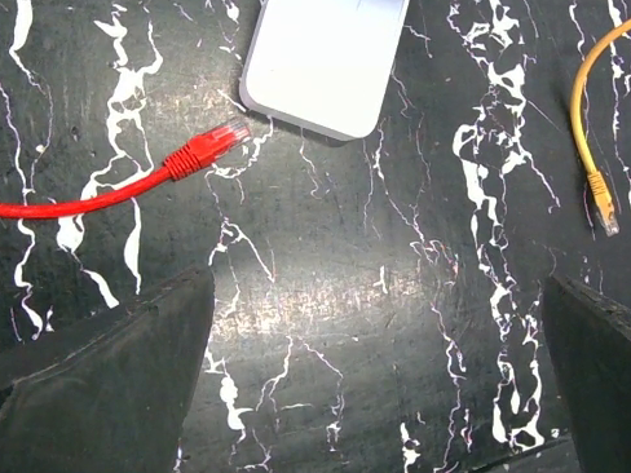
When the surface at (82,4) and the surface at (120,381) are compared by distance to the camera, the closer is the surface at (120,381).
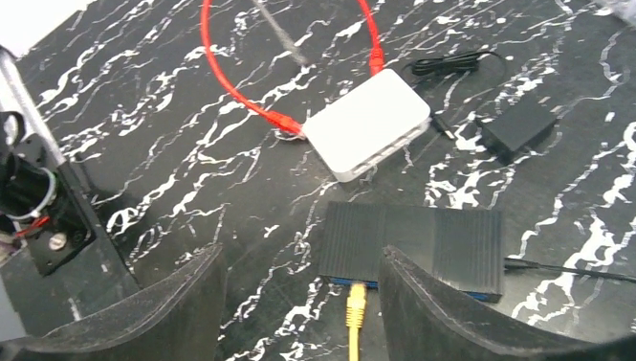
When the surface at (595,182) and the surface at (39,213) are compared by distance to the camera, the closer is the surface at (595,182).
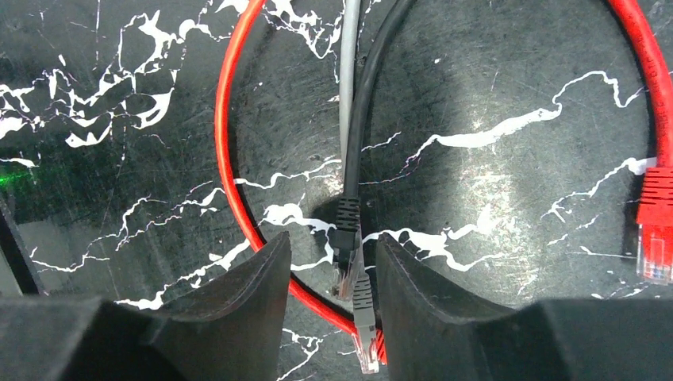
When the surface at (490,94) and the surface at (458,306) are compared by distance to the camera, the closer is the surface at (458,306).
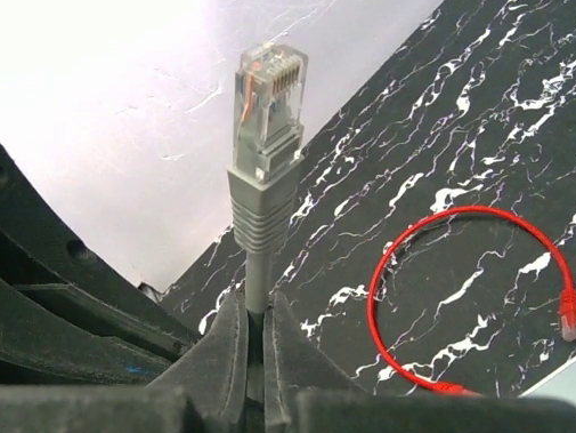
When the surface at (73,248) and the surface at (353,353) are compared by distance to the camera, the closer is the surface at (73,248).
